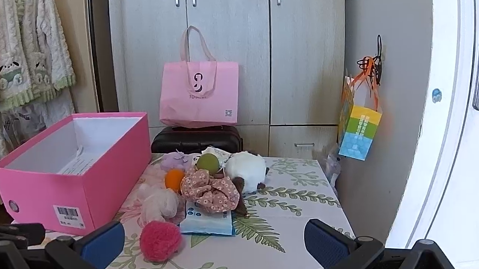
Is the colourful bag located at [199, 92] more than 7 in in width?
yes

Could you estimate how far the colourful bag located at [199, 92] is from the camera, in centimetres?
109.6

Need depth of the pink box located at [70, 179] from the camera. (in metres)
0.339

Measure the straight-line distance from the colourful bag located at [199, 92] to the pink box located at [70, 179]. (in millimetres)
824

